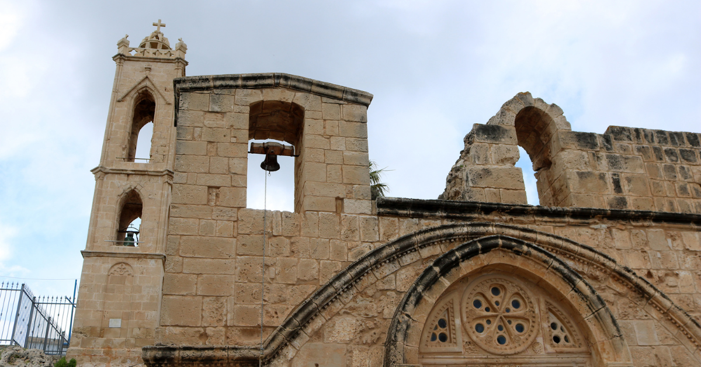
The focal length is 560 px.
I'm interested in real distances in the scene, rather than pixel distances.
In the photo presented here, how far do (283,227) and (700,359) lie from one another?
14.2 ft

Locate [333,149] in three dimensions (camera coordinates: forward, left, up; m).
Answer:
(5.89, 0.17, 0.36)

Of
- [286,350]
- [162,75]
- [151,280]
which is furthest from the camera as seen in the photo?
[162,75]

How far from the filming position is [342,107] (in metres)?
6.15

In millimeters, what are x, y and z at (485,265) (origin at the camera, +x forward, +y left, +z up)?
(5547, -1336, -811)

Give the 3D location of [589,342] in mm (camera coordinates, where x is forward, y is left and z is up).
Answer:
(5477, -2334, -1553)

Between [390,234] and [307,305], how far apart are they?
1.11m

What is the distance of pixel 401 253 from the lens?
5441 mm

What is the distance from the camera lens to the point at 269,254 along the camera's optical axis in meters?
5.23

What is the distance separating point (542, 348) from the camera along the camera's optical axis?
5.45 metres

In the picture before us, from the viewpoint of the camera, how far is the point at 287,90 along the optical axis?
19.8ft

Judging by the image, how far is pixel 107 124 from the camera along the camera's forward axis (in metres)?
18.3

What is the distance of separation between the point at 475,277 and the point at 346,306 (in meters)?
1.42

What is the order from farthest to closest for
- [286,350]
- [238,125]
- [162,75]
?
[162,75], [238,125], [286,350]

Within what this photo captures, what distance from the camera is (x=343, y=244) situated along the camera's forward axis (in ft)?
17.8

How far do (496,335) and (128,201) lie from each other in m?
15.3

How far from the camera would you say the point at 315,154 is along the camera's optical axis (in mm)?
5805

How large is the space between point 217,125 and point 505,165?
10.4 feet

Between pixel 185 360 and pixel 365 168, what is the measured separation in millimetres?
2554

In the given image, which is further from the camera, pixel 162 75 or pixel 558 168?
pixel 162 75

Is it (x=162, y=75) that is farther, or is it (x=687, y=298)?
(x=162, y=75)

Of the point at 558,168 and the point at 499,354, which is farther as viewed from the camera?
the point at 558,168

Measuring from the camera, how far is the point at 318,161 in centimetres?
577
